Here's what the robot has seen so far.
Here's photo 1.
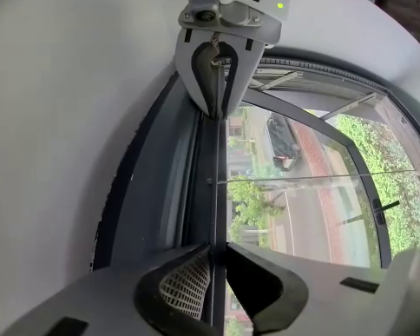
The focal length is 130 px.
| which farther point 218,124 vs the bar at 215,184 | point 218,124 |
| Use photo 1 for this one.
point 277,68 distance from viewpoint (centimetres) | 33.5 |
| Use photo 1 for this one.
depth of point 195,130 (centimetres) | 15.2 |
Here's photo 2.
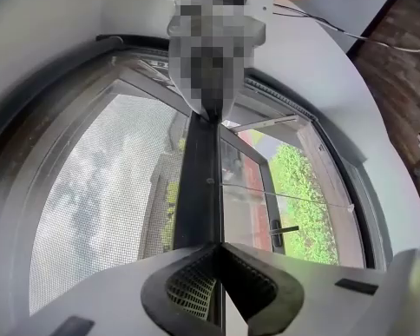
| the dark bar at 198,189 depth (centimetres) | 11.9 |
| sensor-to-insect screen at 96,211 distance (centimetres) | 19.8 |
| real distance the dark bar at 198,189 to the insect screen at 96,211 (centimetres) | 22.8 |
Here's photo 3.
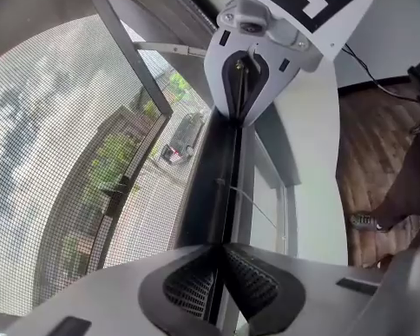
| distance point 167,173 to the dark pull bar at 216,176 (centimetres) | 37.3 |
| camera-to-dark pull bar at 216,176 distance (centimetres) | 13.0 |
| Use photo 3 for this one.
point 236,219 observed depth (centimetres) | 12.0 |
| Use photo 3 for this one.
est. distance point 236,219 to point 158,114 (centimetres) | 50.7 |
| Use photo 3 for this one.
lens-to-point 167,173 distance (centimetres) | 46.7 |
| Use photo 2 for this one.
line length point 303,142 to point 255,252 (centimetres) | 65.9 |
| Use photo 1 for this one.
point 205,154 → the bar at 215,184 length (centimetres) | 3.5 |
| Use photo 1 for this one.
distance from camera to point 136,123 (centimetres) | 19.7 |
